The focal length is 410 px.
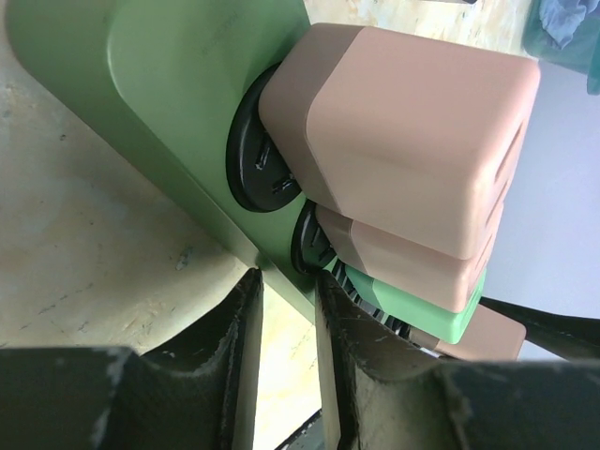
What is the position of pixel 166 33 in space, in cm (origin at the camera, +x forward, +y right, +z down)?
(6.3, -2.1, -3.0)

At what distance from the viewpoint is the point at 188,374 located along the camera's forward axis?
44 mm

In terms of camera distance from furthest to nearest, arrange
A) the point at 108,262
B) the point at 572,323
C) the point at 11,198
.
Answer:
the point at 572,323
the point at 108,262
the point at 11,198

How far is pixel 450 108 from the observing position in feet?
0.217

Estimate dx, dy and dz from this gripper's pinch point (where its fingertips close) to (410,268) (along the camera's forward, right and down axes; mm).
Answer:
(-37, 35, -7)

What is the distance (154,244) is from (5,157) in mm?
48

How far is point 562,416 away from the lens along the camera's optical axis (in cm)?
3.1

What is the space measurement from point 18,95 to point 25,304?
47 millimetres

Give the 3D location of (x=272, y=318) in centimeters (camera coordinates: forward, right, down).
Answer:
(19.9, -1.4, 4.6)

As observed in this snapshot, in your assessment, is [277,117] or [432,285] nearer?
[277,117]

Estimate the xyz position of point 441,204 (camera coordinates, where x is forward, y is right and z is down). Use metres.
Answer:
(0.073, 0.025, -0.004)

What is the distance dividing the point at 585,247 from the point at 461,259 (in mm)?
680

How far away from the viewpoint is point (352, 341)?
82 millimetres

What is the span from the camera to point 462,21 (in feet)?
0.863

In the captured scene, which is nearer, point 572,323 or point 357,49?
point 357,49

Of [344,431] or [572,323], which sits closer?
[344,431]

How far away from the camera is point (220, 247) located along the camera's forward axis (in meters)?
0.144

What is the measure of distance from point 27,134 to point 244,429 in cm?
8.1

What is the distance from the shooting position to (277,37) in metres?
0.082

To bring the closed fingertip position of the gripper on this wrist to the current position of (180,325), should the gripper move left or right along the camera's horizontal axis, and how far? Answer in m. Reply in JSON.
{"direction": "left", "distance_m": 0.038}

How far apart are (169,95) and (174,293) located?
3.20 inches

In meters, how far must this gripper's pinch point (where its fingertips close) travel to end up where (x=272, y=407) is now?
0.132

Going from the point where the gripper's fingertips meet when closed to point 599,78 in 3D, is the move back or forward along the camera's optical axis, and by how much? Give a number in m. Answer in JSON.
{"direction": "forward", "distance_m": 0.230}

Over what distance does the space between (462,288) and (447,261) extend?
0.048ft

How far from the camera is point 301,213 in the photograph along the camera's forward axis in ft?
0.393

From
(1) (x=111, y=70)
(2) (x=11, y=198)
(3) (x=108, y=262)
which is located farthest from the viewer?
(3) (x=108, y=262)

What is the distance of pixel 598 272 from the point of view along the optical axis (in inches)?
24.71
